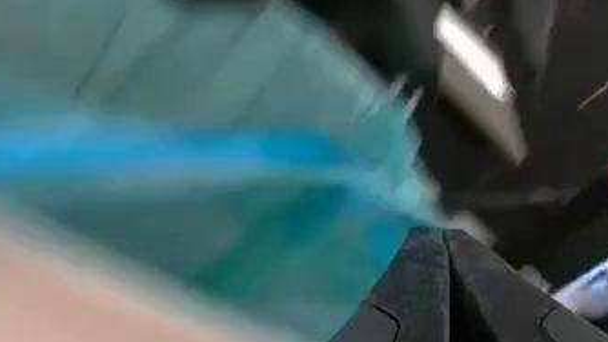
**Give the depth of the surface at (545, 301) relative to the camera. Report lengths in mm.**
About 71 millimeters

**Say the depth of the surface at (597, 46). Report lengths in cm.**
About 247.2 centimeters

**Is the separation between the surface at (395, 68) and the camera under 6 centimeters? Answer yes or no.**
No

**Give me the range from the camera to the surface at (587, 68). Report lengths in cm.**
About 250.7 centimeters

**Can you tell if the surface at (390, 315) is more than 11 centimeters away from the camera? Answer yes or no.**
No

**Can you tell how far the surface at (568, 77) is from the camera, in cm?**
About 254.4 centimeters

